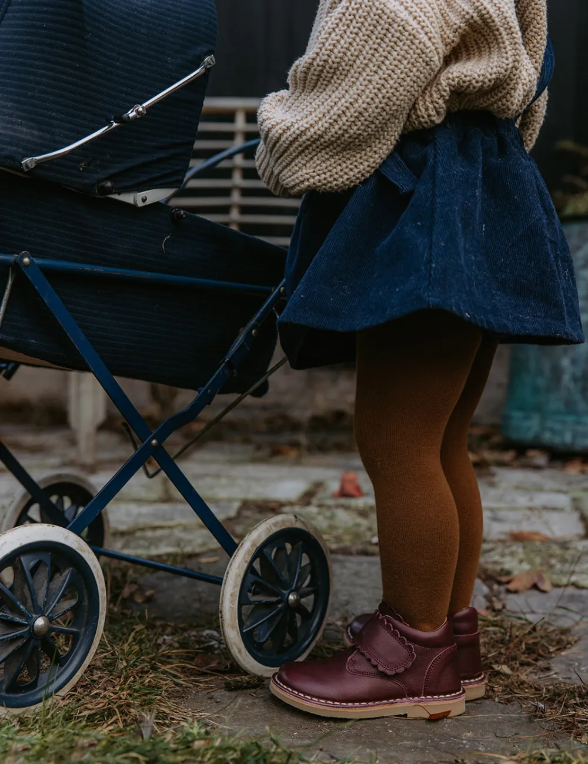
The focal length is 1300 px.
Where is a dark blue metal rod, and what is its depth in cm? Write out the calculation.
Position in the image: (132, 421)
Edges: (24, 256), (229, 554)
Apparent size = √((229 − 24)² + (554 − 256)²) = 362 px
Physical size ≈ 32.7 cm
Depth = focal length × physical size ÷ apparent size = 1300 × 32.7 ÷ 362 = 117.4 cm
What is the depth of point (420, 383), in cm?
112.5
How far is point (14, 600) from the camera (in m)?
1.08
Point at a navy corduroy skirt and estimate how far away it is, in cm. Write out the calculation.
Position in the image: (433, 244)
Edges: (288, 283), (557, 214)
Apparent size = √((557 − 288)² + (283 − 214)²) = 278 px
Physical size ≈ 23.8 cm
Depth = focal length × physical size ÷ apparent size = 1300 × 23.8 ÷ 278 = 111.3 cm
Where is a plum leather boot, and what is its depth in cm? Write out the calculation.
Position in the image: (380, 675)
Edges: (270, 687), (458, 666)
Apparent size = √((458 − 270)² + (687 − 666)²) = 189 px
Physical size ≈ 16.9 cm
Depth = focal length × physical size ÷ apparent size = 1300 × 16.9 ÷ 189 = 116.2 cm
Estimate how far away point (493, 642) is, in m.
1.37
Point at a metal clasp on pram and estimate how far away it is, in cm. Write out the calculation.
Position in the image: (120, 120)
Edges: (25, 172), (215, 62)
Apparent size = √((215 − 25)² + (172 − 62)²) = 220 px
Physical size ≈ 19.1 cm
Depth = focal length × physical size ÷ apparent size = 1300 × 19.1 ÷ 220 = 112.9 cm
